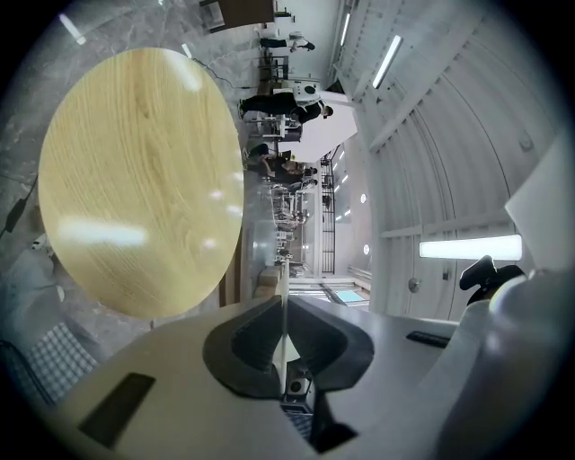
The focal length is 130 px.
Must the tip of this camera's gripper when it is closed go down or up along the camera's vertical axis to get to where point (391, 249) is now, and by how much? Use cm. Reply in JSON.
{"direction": "down", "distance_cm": 29.7}

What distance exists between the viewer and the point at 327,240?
5948 millimetres

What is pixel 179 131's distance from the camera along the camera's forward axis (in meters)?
0.18

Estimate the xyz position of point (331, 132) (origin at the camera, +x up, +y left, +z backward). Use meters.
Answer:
(3.362, -1.594, -3.942)

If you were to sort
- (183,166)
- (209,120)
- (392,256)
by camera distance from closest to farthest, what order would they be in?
(183,166) → (209,120) → (392,256)

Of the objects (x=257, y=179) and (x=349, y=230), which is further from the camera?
(x=349, y=230)

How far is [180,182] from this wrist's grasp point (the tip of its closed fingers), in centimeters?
27.3

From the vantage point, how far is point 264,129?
3011 mm

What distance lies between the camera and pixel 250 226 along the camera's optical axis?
244.7 cm

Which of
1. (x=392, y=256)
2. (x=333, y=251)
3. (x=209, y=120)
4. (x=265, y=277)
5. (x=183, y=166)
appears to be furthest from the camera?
(x=333, y=251)

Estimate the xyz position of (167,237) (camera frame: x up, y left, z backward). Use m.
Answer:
(-0.013, 0.204, -0.194)

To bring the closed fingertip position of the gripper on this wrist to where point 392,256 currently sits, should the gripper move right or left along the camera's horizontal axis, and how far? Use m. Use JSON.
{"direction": "right", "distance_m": 1.941}

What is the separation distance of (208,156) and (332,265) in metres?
6.29

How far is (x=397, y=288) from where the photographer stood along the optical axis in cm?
181.6

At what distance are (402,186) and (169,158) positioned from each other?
9.084 feet

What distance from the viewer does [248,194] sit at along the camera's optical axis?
2494mm

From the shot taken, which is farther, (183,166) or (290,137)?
(290,137)

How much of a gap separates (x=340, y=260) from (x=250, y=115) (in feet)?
20.05

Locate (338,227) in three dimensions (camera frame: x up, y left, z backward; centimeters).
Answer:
(11.6, -245.6, -597.6)

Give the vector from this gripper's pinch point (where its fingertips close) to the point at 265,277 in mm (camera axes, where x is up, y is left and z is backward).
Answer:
(-981, 428, -2777)

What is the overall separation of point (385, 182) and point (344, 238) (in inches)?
156.01

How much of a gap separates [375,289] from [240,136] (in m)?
3.76

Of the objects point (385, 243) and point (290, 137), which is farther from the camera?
point (290, 137)

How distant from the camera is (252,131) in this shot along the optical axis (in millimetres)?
2643

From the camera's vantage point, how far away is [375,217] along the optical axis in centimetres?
230.8

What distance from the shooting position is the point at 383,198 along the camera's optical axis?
2281mm

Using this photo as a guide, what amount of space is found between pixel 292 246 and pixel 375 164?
423.5 centimetres
